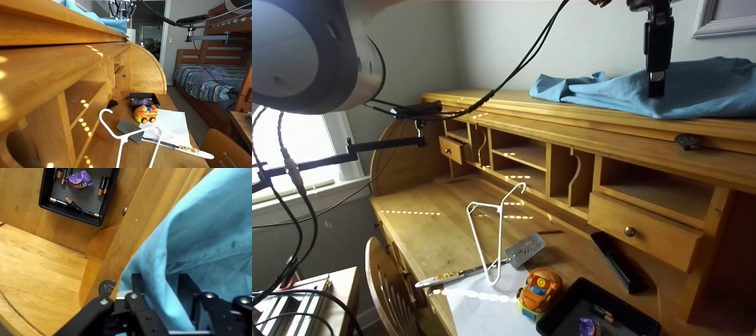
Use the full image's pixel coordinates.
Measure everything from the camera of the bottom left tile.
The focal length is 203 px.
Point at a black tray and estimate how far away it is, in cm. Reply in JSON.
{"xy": [70, 215], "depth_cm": 56.2}
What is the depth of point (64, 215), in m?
0.559
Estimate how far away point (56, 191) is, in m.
0.562
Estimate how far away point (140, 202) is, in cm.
22.0
